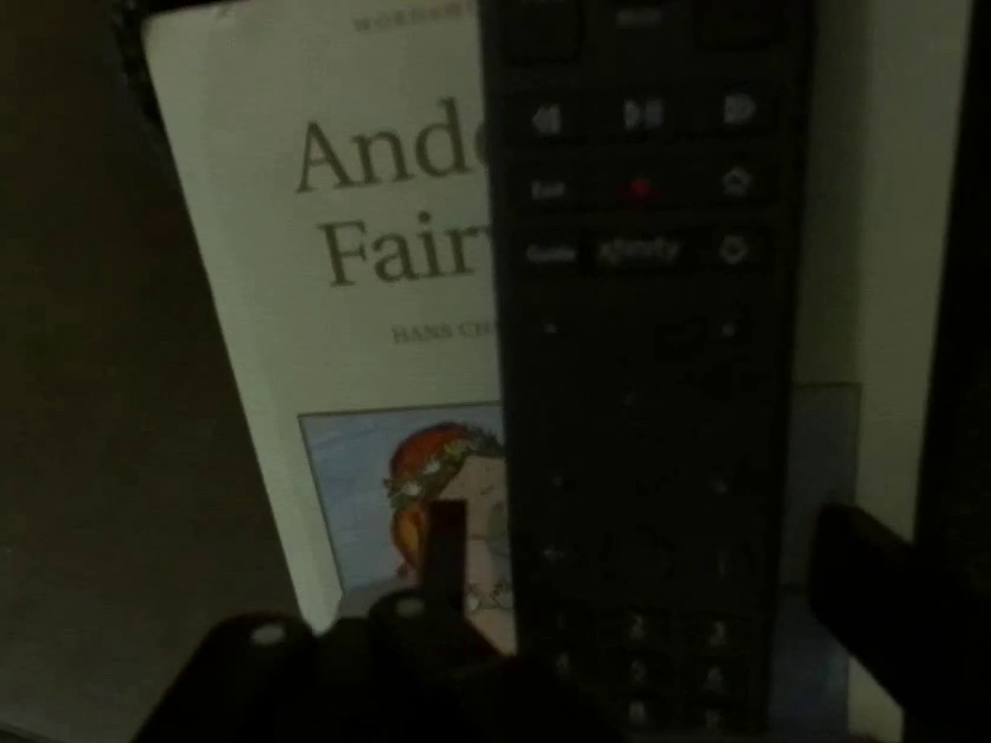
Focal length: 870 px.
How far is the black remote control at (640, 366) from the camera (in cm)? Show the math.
Physical size ≈ 4.1 cm
Edge pixels: (500, 366), (790, 366)
Size in pixels = 790 - 500 = 290 px
Depth = focal length · physical size / size in pixels = 870 · 4.1 / 290 = 12.3 cm
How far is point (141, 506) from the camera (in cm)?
21.7
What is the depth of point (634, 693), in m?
0.151
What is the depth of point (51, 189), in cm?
19.5
